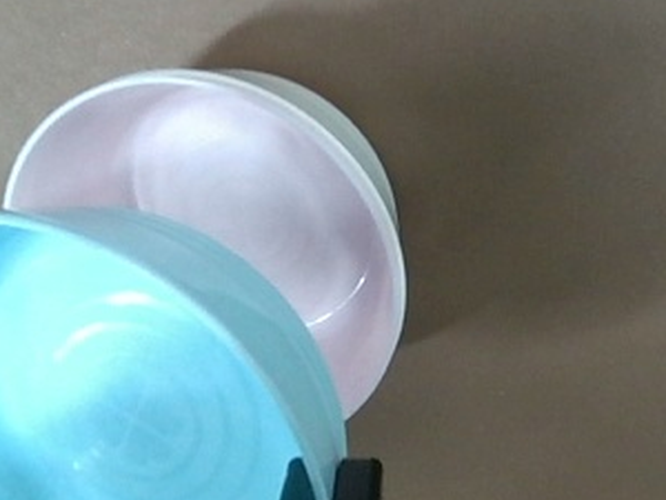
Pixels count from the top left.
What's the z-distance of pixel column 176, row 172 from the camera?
Roughly 27.0 cm from the viewpoint.
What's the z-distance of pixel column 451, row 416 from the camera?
Roughly 30.6 cm from the viewpoint.
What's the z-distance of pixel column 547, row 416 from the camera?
Roughly 29.5 cm from the viewpoint.
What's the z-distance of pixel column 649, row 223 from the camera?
Roughly 26.0 cm from the viewpoint.
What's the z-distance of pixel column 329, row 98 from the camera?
Roughly 27.3 cm from the viewpoint.
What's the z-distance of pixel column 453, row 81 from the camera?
Roughly 26.0 cm from the viewpoint.
